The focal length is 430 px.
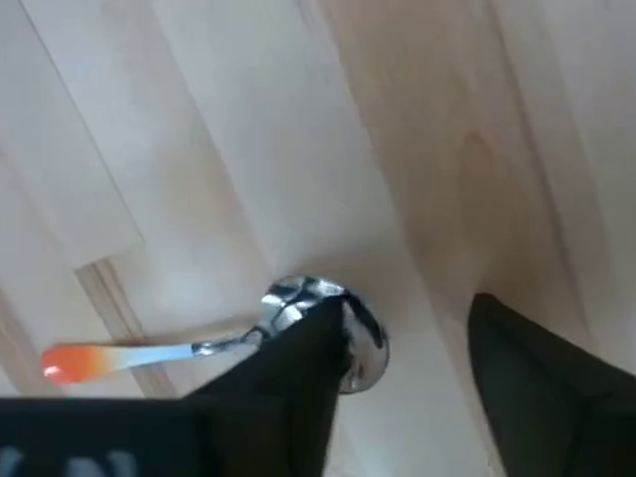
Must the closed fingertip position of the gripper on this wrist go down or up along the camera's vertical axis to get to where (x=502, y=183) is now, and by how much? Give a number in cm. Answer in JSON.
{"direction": "up", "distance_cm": 3.1}

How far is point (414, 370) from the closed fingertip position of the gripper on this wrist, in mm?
24

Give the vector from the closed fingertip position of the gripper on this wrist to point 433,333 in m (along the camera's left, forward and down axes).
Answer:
(-0.009, 0.007, 0.007)

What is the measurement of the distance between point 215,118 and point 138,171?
0.120 feet

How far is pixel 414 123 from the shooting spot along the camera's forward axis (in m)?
0.098

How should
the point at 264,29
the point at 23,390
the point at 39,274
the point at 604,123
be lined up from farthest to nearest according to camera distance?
the point at 23,390 > the point at 39,274 > the point at 264,29 > the point at 604,123

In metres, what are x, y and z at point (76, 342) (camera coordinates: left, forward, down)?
(0.102, 0.193, 0.044)

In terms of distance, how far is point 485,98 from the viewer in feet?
0.294

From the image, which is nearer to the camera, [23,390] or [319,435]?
[319,435]

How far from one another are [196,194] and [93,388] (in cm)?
11.9

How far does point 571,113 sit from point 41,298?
0.208 metres

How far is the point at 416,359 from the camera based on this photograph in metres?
0.119

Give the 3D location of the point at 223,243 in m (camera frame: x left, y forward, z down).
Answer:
(0.029, 0.137, 0.001)

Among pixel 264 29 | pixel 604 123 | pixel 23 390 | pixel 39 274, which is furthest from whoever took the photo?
pixel 23 390

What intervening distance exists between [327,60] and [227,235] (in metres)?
0.060

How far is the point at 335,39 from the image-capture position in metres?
0.100

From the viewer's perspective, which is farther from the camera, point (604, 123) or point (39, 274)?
point (39, 274)

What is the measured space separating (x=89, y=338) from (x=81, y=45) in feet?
0.377

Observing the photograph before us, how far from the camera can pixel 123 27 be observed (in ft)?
0.416

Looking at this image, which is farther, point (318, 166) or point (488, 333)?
point (318, 166)

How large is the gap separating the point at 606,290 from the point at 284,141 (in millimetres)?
87

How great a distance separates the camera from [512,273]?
0.324 ft

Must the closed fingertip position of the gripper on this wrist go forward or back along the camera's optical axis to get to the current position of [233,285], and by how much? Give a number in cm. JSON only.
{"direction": "forward", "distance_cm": 3.4}

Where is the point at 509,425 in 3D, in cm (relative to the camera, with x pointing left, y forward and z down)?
(-3.7, 7.9, 3.6)

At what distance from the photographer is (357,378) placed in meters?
0.130

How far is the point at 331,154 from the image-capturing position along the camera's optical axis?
4.34 inches

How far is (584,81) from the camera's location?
80mm
